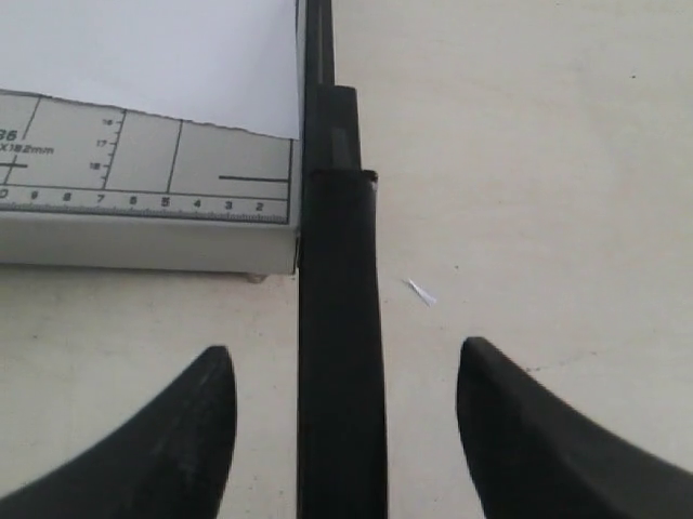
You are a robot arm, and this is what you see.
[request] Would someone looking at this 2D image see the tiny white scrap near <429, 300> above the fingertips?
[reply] yes
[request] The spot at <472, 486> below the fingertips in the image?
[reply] yes
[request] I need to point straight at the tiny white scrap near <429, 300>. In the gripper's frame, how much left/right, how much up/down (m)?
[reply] 0.033 metres right, 0.025 metres down
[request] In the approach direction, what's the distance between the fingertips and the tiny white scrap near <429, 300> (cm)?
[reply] 9.0 centimetres
